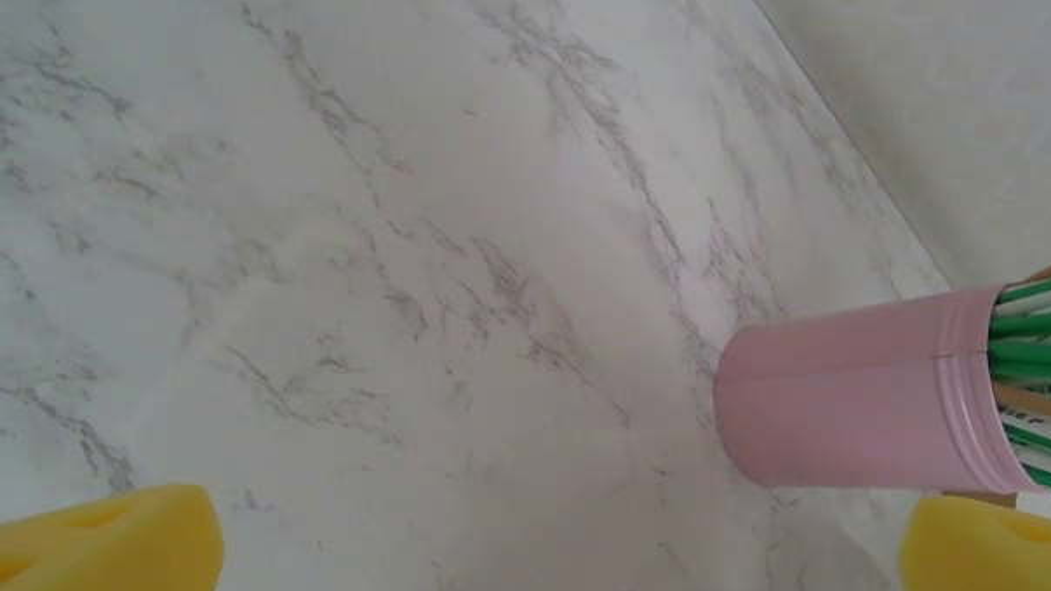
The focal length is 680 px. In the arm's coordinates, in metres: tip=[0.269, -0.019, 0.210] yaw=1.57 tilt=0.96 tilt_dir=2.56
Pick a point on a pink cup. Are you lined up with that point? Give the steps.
Pink cup: at (860, 397)
Going straight down, the gripper lands at: (229, 493)
Offset right in the image ~ 0.270 m
Offset up in the image ~ 0.050 m
Image right, in the arm's axes = (cos(yaw), sin(yaw)) = (cos(1.57), sin(1.57)) = (0.001, 1.000)
Image up, in the arm's axes = (-sin(yaw), cos(yaw)) = (-1.000, 0.001)
Move = offset right * image right + offset up * image up = 0.270 * (0.001, 1.000) + 0.050 * (-1.000, 0.001) = (-0.050, 0.270) m
Target = tip + move = (0.269, -0.019) + (-0.050, 0.270) = (0.219, 0.251) m
Distance to move = sqrt((-0.050)**2 + 0.270**2) = 0.275 m
Lined up (within 0.02 m)? 0.275 >= 0.02, so no
